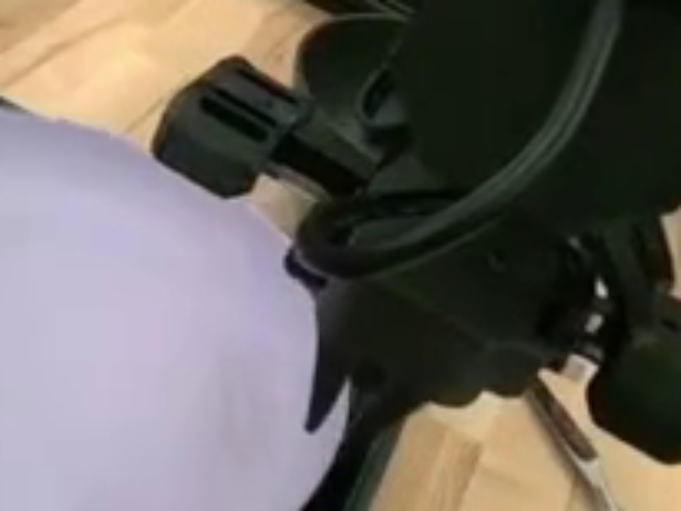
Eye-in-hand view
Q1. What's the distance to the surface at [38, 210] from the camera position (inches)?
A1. 19.0 inches.

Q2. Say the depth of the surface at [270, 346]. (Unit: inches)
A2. 17.8 inches.

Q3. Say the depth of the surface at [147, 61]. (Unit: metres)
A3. 0.619 metres.

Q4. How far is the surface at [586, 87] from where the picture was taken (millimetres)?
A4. 210 millimetres.

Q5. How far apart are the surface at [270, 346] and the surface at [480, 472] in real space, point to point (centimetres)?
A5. 10.6 centimetres.

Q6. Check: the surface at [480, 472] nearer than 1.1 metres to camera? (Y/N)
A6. Y.

